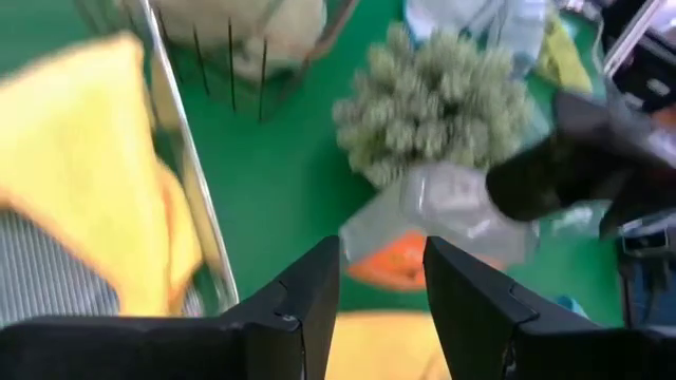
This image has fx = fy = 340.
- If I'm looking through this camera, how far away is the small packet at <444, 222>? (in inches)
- Roughly 7.0 inches.
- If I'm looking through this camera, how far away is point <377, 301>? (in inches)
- Roughly 11.8 inches.
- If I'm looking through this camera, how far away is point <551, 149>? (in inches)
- Roughly 5.1 inches.
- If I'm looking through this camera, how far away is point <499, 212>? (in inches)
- Roughly 6.3 inches.
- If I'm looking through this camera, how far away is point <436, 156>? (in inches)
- Roughly 8.8 inches.
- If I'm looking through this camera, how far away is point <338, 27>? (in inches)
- Roughly 8.8 inches.
